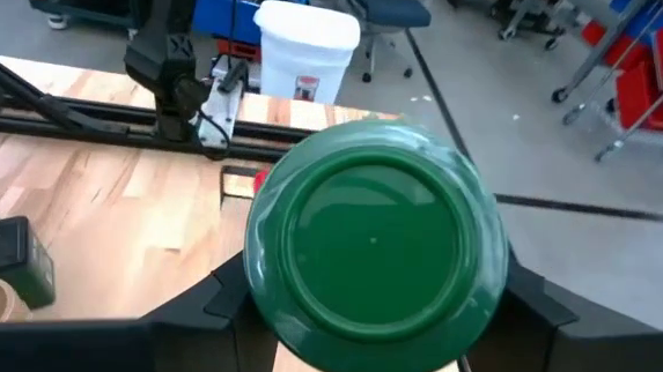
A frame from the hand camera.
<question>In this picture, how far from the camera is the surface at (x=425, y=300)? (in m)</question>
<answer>Maybe 0.060 meters.</answer>
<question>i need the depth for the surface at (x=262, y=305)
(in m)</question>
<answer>It's 0.064 meters away.</answer>
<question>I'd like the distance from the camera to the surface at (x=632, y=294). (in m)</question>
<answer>I'd estimate 1.772 meters.</answer>
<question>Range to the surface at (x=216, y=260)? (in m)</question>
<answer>Maybe 0.465 meters.</answer>
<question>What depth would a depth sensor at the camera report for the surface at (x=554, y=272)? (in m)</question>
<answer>The camera is 1.764 meters from the surface at (x=554, y=272).</answer>
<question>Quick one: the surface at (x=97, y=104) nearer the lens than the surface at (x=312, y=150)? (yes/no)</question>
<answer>No.</answer>
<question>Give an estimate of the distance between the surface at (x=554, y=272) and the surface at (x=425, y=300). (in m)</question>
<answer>I get 2.033 meters.</answer>
